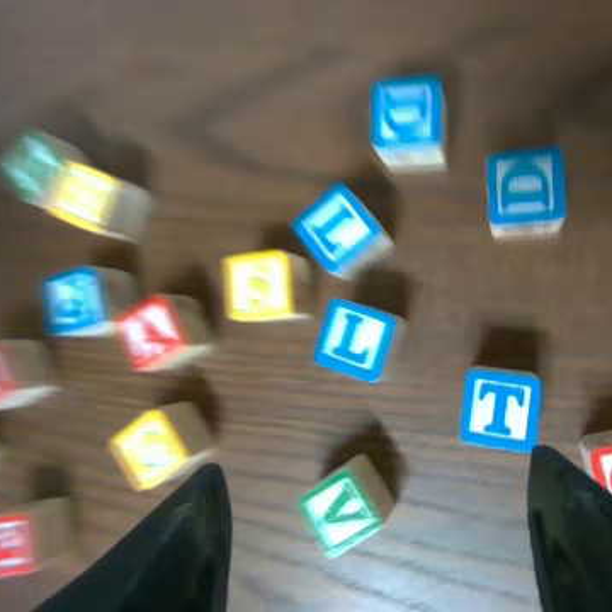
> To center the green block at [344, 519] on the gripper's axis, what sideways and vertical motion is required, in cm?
Left by 0.9 centimeters, down by 11.3 centimeters
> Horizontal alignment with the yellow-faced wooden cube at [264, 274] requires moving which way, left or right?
Left
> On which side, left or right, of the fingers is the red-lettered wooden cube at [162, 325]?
Left
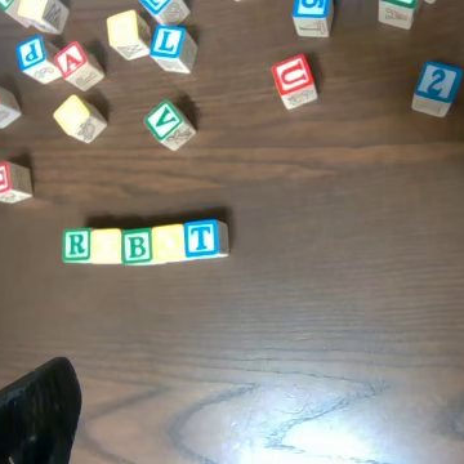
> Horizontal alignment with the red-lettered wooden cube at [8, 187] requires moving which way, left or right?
Left
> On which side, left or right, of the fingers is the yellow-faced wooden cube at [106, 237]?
Left
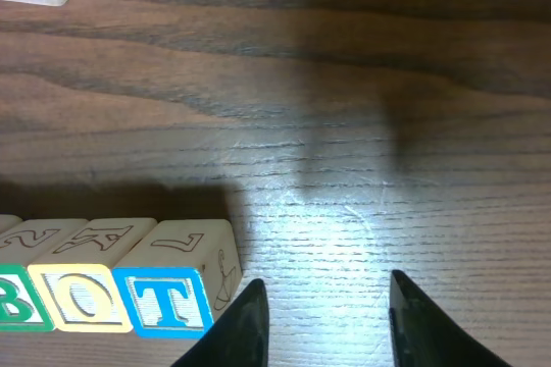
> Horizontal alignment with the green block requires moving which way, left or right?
Left
